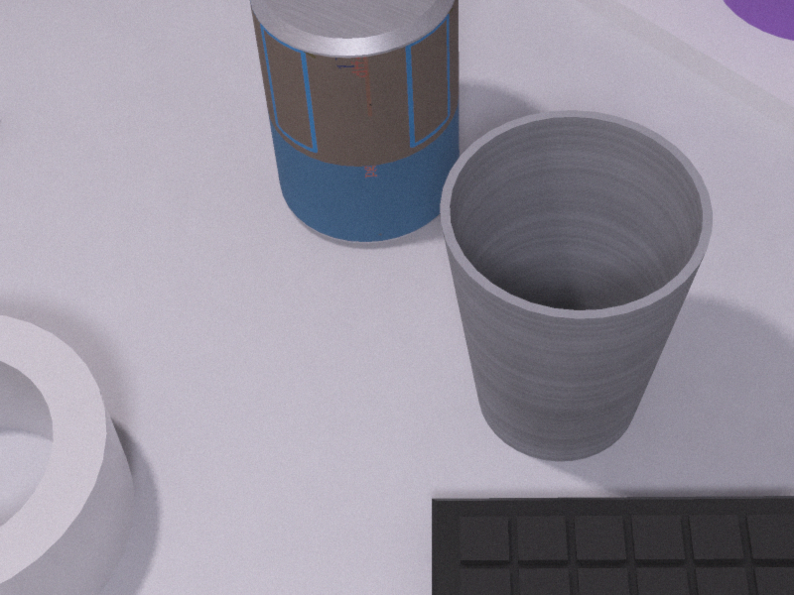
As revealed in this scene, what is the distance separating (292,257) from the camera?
55.5 centimetres

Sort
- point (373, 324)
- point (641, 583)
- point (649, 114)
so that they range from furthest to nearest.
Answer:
point (649, 114) > point (373, 324) > point (641, 583)

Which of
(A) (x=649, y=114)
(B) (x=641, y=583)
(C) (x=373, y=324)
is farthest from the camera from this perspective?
(A) (x=649, y=114)

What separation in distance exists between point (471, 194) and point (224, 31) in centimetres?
22.6

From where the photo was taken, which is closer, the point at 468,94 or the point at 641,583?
the point at 641,583

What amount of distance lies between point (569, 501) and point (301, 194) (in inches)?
6.40

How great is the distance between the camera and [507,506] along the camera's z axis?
0.471 meters

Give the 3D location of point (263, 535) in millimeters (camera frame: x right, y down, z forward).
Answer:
(-46, 82, 483)

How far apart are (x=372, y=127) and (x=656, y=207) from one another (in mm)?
107

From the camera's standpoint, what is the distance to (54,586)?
1.459ft

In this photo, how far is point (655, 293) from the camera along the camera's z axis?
408mm

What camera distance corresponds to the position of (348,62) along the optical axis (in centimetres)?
47.3

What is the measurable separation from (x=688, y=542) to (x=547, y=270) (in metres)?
0.109

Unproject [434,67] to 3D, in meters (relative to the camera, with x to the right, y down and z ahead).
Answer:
(0.013, -0.081, 0.493)

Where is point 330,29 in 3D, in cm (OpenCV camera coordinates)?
(-2.3, -9.1, 47.3)

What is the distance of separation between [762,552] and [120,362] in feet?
0.798

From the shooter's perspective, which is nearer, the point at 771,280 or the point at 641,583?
the point at 641,583

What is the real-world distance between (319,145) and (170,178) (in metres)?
0.098

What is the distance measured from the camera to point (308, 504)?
490 mm

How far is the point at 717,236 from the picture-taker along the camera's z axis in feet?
1.815

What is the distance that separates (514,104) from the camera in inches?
23.62

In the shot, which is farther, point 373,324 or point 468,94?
point 468,94

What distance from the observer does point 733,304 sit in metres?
0.533
